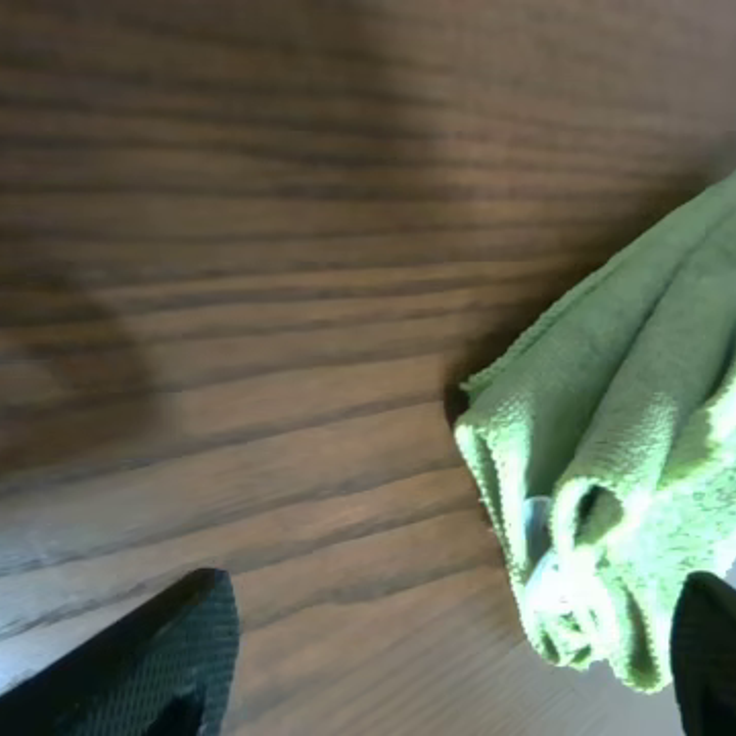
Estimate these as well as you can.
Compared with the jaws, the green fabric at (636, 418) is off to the right.
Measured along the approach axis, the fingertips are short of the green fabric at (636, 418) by 6.3 cm.
